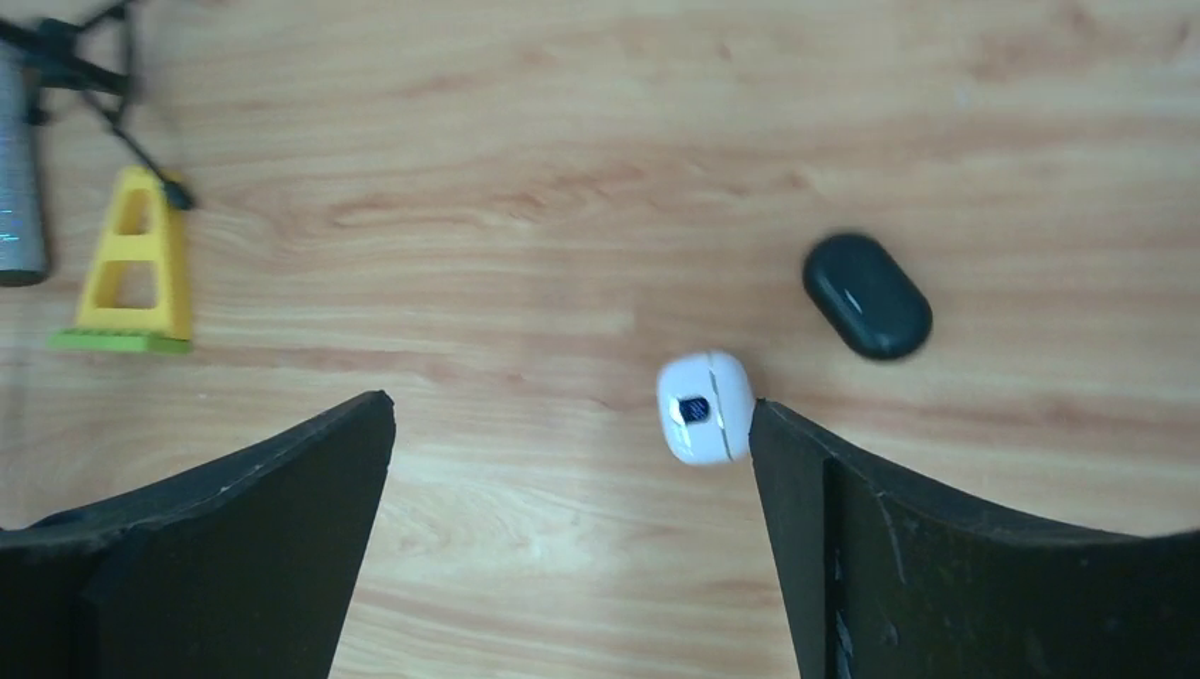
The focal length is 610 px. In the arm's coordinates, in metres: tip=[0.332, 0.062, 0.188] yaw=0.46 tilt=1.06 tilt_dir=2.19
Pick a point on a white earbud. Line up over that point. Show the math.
White earbud: at (706, 396)
Spot straight below the gripper: (674, 421)
Offset right in the image: about 0.017 m
Offset up in the image: about 0.011 m
Image right, in the arm's axes = (cos(yaw), sin(yaw)) = (cos(0.46), sin(0.46)) = (0.896, 0.444)
Image up, in the arm's axes = (-sin(yaw), cos(yaw)) = (-0.444, 0.896)
Move = offset right * image right + offset up * image up = 0.017 * (0.896, 0.444) + 0.011 * (-0.444, 0.896) = (0.010, 0.017) m
Target = tip + move = (0.332, 0.062) + (0.010, 0.017) = (0.342, 0.079) m
Distance to move = sqrt(0.010^2 + 0.017^2) = 0.01972 m
Lined up to begin with (within 0.02 m)? 0.01972 < 0.02, so yes
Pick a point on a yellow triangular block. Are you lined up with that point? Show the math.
Yellow triangular block: at (130, 244)
Spot straight below the gripper: (674, 421)
Offset right in the image: about -0.389 m
Offset up in the image: about 0.131 m
Image right, in the arm's axes = (cos(yaw), sin(yaw)) = (cos(0.46), sin(0.46)) = (0.896, 0.444)
Image up, in the arm's axes = (-sin(yaw), cos(yaw)) = (-0.444, 0.896)
Move = offset right * image right + offset up * image up = -0.389 * (0.896, 0.444) + 0.131 * (-0.444, 0.896) = (-0.407, -0.055) m
Target = tip + move = (0.332, 0.062) + (-0.407, -0.055) = (-0.075, 0.007) m
Distance to move = sqrt((-0.407)^2 + (-0.055)^2) = 0.411 m
Lined up (within 0.02 m)? 0.411 >= 0.02, so no
